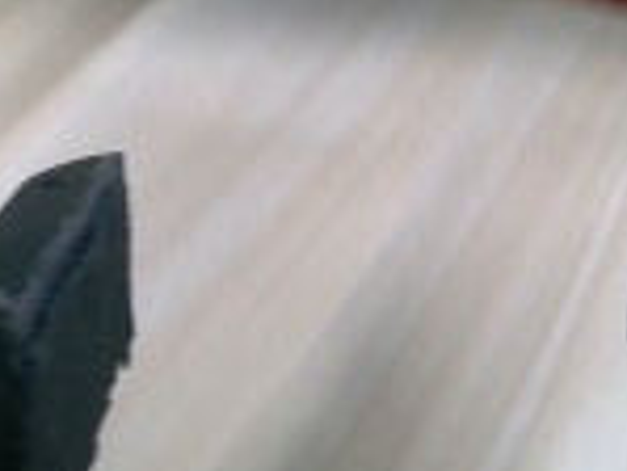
<question>The surface at [448, 426] vs the surface at [443, 136], which is nearer the lens? Format: JSON</question>
<answer>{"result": "surface at [448, 426]"}</answer>
<question>The surface at [111, 460] vs the surface at [18, 279], which is nearer the lens? Format: JSON</question>
<answer>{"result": "surface at [18, 279]"}</answer>
<question>The surface at [292, 258] vs the surface at [565, 73], which is nearer the lens? Format: JSON</question>
<answer>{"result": "surface at [292, 258]"}</answer>
<question>Could you estimate how far the surface at [225, 56] is from the camera? (Unit: centimetres) Format: JSON</question>
<answer>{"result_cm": 19.5}</answer>
<question>Can you measure the surface at [18, 279] to the surface at [443, 136]? (Unit: centimetres) Format: JSON</question>
<answer>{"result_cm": 13.0}</answer>
